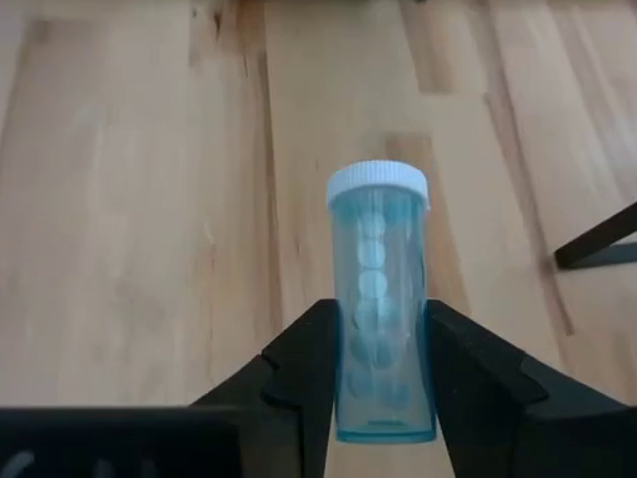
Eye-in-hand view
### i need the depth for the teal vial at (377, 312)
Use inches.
3.6

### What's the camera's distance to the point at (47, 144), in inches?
9.1

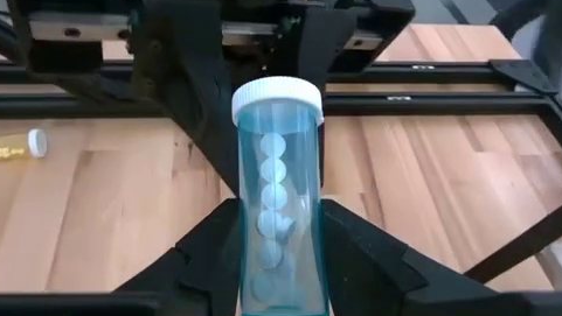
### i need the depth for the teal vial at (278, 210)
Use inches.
3.8

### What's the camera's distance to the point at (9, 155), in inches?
13.5

